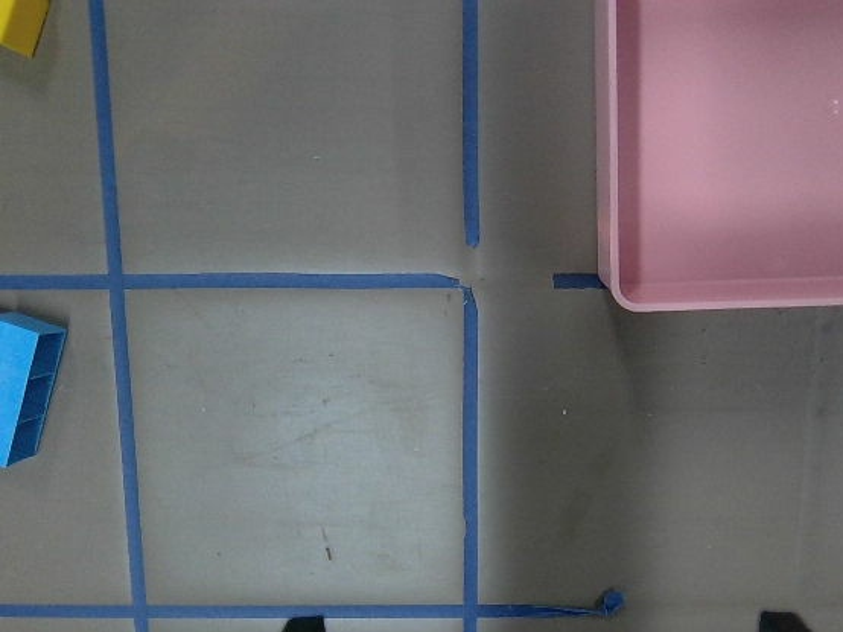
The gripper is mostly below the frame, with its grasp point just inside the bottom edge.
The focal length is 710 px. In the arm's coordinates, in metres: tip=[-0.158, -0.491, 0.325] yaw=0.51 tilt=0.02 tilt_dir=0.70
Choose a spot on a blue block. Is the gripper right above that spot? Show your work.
Blue block: pixel (32, 343)
Spot straight below the gripper: (504, 398)
Gap right in the image ~ -0.305 m
Gap up in the image ~ 0.047 m
Image right, in the arm's axes = (cos(yaw), sin(yaw)) = (cos(0.51), sin(0.51)) = (0.873, 0.488)
Image up, in the arm's axes = (-sin(yaw), cos(yaw)) = (-0.488, 0.873)
Move = gap right * image right + gap up * image up = -0.305 * (0.873, 0.488) + 0.047 * (-0.488, 0.873) = (-0.289, -0.108) m
Goal = tip + move = (-0.158, -0.491) + (-0.289, -0.108) = (-0.447, -0.599) m
Distance to move = sqrt((-0.289)**2 + (-0.108)**2) = 0.309 m
Lined up (within 0.02 m)? 0.309 >= 0.02, so no
